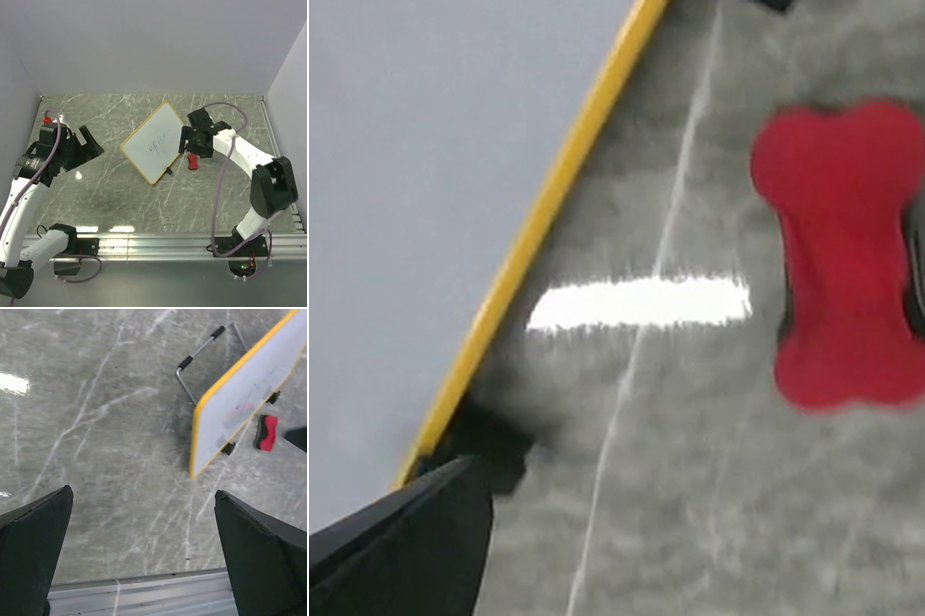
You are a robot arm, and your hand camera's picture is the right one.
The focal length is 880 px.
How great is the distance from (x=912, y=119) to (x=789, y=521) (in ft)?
0.394

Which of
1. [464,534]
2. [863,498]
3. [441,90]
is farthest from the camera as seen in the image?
[863,498]

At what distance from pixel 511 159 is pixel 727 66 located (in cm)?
5.5

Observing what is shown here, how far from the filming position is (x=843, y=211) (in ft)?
0.629

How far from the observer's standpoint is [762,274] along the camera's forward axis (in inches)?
8.81

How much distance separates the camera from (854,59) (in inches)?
7.86

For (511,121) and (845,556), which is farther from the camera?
(845,556)

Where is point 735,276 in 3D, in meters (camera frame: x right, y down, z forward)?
(0.031, -0.008, 0.226)

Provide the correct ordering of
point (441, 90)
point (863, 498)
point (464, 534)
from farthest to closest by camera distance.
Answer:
1. point (863, 498)
2. point (441, 90)
3. point (464, 534)

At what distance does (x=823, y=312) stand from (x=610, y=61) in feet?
0.237

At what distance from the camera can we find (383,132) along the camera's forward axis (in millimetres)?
188

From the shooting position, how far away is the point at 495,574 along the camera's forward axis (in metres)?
0.285

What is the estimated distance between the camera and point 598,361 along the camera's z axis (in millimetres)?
246

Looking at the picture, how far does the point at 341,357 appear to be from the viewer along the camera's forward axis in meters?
0.216

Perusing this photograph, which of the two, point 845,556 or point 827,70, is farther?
point 845,556

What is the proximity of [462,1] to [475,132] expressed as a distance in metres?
0.027

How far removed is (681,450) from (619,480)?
2.2cm

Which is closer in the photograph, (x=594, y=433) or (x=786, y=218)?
(x=786, y=218)

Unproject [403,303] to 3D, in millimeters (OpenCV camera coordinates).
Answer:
(-49, -1, 214)

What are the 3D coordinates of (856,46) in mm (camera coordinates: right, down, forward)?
(55, -60, 199)

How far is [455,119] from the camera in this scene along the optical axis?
0.191 metres

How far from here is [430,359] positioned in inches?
8.91
